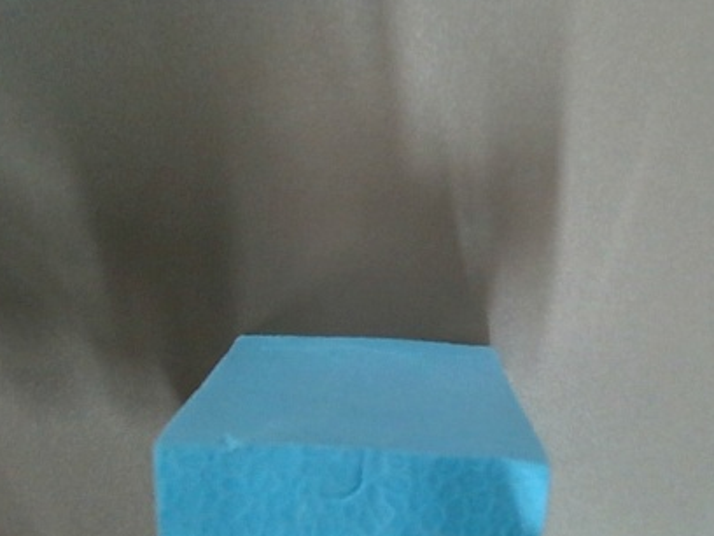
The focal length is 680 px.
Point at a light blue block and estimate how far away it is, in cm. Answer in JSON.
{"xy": [350, 486], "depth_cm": 10.0}
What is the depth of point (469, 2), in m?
0.127
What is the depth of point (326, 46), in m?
0.128
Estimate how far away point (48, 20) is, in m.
0.120
